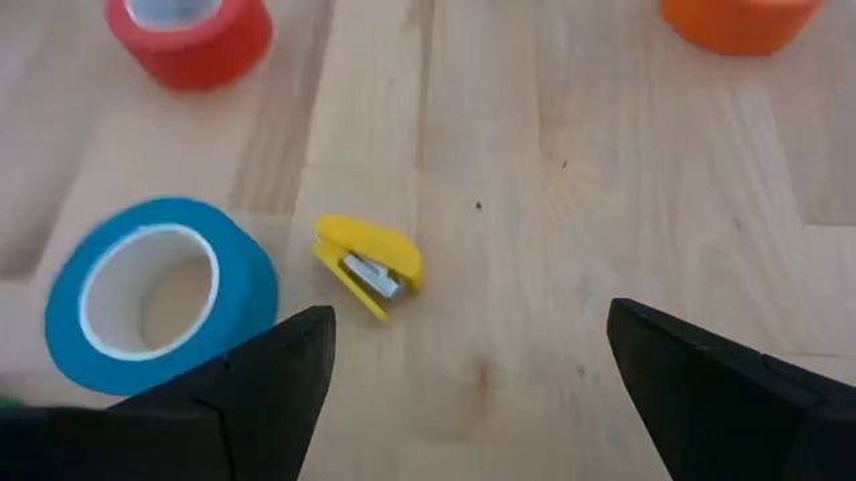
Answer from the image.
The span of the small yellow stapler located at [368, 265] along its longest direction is 4 cm.
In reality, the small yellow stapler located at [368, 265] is 2 cm wide.
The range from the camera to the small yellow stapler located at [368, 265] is 14 cm.
